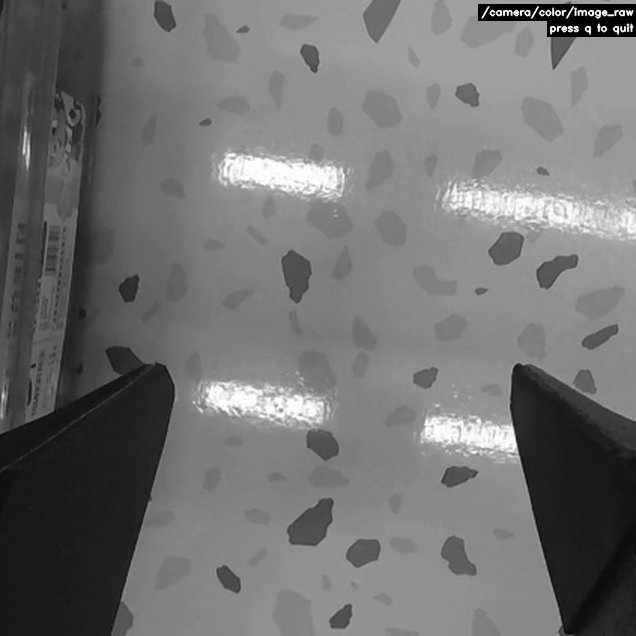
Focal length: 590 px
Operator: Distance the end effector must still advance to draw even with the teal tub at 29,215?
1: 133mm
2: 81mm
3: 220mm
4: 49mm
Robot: 4
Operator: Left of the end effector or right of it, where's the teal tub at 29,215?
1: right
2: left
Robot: 2
